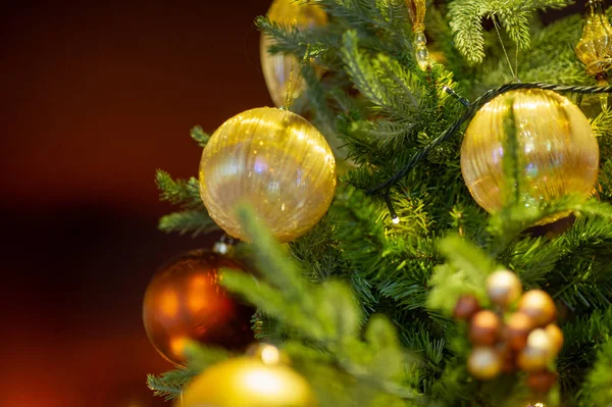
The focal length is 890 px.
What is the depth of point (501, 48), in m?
0.651
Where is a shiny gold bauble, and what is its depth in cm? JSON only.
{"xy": [539, 149], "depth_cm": 48.3}
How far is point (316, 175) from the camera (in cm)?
53.1
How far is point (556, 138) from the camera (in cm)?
48.4
